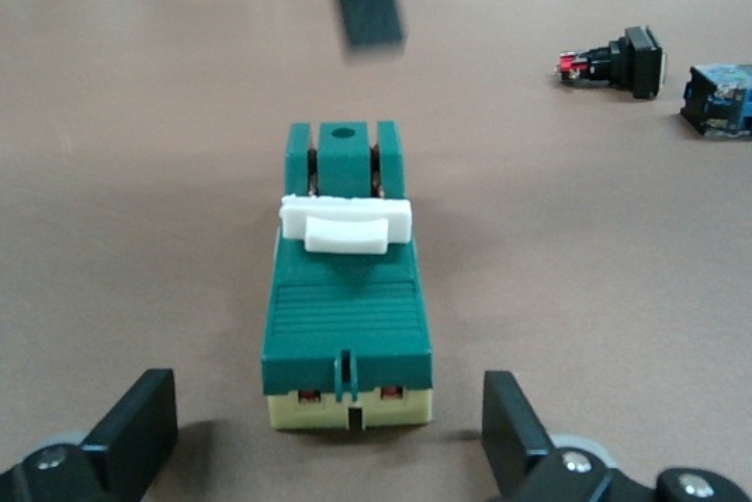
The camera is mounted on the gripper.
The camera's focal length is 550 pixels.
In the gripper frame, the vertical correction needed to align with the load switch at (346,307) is 3.4 centimetres up.
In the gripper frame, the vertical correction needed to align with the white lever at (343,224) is 5.5 centimetres up.
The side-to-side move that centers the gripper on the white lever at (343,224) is 0.4 centimetres right.
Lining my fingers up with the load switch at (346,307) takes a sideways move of 0.6 centimetres right.
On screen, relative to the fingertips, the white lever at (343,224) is higher.
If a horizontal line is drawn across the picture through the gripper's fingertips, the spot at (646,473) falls below it.
